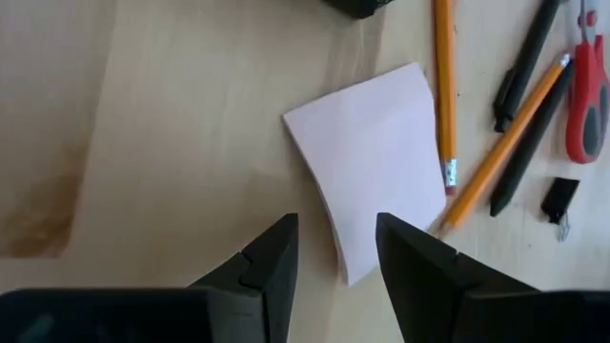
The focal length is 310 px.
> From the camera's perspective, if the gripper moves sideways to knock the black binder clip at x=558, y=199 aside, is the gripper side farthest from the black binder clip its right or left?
left
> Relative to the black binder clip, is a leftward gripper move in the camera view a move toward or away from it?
away from
